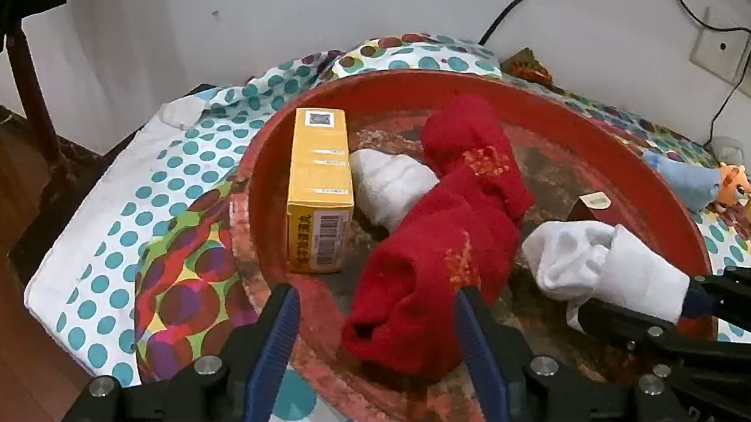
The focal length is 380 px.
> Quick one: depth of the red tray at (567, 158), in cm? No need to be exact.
About 32cm.
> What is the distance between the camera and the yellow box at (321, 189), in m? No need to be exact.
Maybe 0.17m.
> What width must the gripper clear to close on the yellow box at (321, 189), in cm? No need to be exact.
Around 3cm across.
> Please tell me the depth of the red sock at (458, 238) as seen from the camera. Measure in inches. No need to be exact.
It's roughly 6in from the lens.
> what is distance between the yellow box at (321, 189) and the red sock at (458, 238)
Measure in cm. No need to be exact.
Looks like 7cm.
